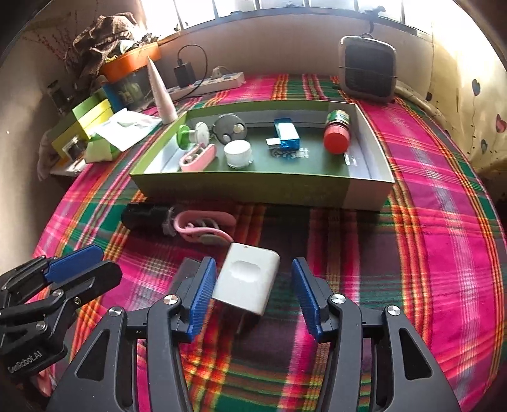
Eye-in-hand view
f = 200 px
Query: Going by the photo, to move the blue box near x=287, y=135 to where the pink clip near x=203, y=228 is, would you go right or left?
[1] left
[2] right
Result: [1]
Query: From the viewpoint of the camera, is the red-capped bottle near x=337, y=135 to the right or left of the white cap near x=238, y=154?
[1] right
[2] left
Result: [1]
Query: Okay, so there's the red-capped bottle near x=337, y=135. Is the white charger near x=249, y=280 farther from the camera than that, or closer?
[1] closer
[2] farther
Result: [1]
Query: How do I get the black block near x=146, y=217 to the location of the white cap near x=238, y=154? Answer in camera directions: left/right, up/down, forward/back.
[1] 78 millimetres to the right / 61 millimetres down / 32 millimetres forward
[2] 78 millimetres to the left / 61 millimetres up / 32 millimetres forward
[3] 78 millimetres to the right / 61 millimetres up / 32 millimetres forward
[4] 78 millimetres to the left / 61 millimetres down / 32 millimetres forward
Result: [3]
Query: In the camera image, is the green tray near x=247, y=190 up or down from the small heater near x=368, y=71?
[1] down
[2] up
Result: [1]
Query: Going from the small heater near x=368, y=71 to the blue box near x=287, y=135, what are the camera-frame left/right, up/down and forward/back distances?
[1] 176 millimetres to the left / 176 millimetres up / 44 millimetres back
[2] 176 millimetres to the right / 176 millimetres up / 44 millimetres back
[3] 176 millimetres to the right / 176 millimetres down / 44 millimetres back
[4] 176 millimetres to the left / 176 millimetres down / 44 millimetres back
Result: [4]
